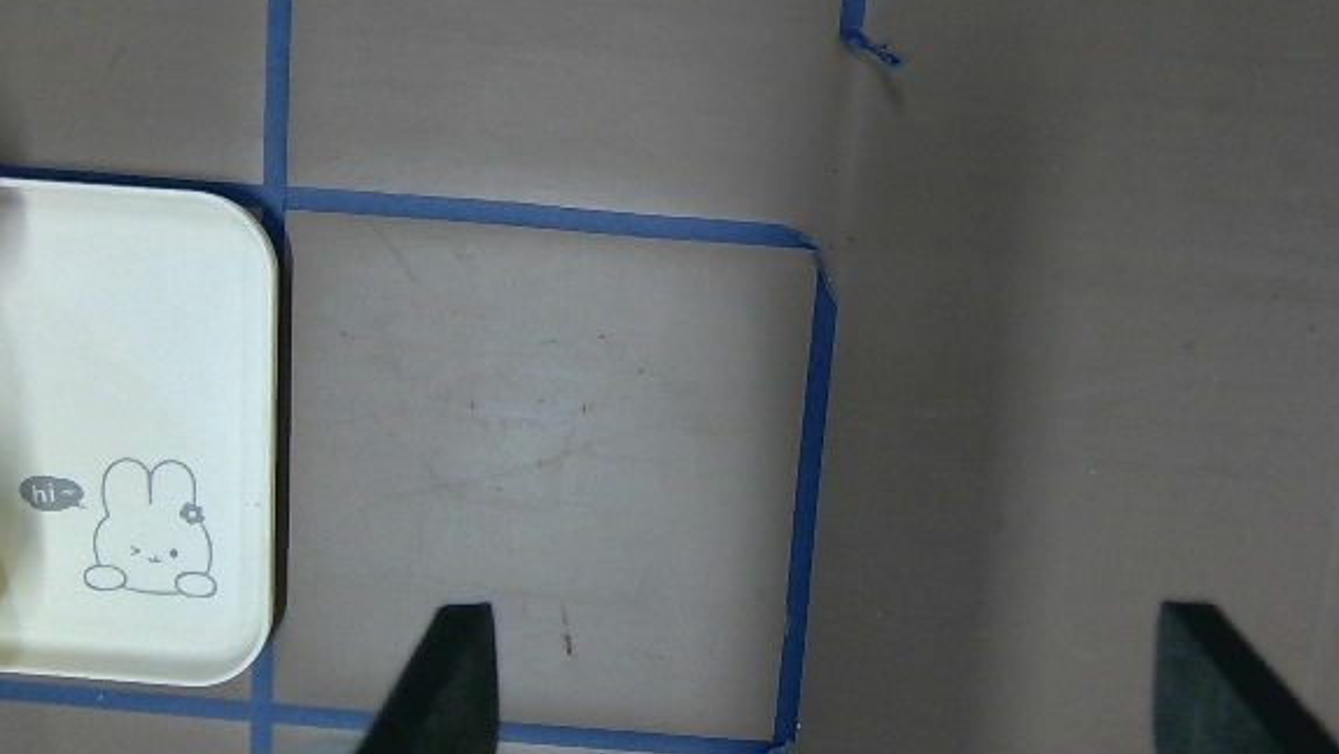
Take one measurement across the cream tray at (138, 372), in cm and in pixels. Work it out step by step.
Physical span ≈ 22.9 cm
Edges: (145, 178), (145, 682)
Apparent span = 682 − 178 = 504 px
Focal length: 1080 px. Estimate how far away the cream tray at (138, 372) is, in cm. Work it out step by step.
Distance from the camera = focal length × physical span / apparent span = 1080 × 22.9 / 504 = 49.1 cm
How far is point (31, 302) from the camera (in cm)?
46.8
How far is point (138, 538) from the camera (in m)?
0.48
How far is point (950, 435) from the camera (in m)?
0.48
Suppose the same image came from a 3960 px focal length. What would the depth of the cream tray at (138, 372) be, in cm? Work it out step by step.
Distance from the camera = focal length × physical span / apparent span = 3960 × 22.9 / 504 = 179.9 cm
